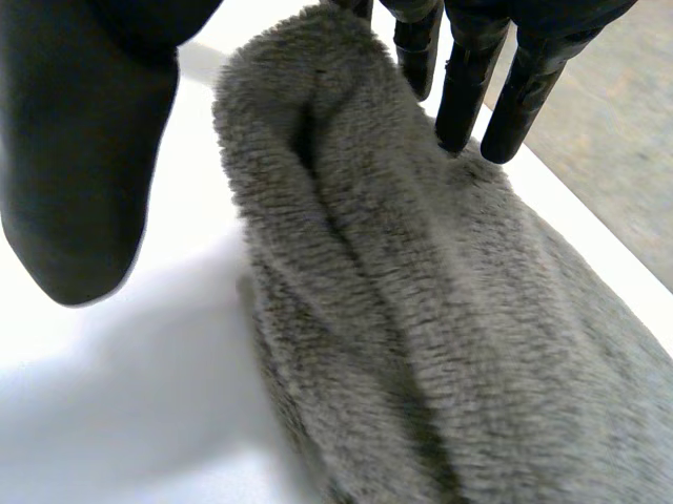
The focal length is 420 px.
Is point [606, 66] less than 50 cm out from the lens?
no
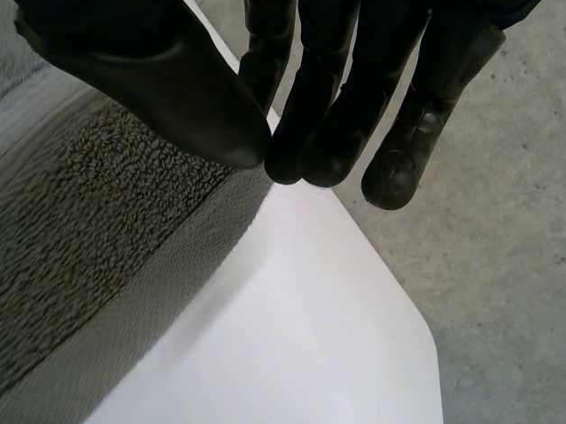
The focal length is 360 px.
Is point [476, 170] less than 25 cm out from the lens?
no
